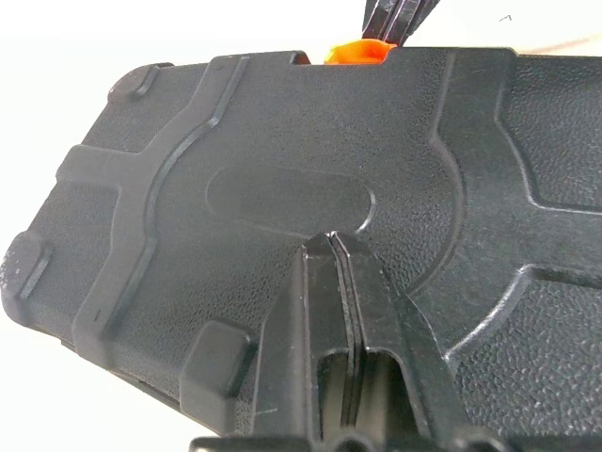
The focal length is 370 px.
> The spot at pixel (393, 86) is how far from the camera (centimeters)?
Roughly 14.0 cm.
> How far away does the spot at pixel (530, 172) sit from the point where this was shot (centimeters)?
Roughly 11.1 cm.
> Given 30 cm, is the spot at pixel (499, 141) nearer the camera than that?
Yes.
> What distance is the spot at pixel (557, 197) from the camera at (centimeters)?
Roughly 10.5 cm.
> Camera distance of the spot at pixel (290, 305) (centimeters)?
Roughly 6.7 cm.
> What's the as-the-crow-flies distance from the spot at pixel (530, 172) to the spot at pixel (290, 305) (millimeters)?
Roughly 89 mm.
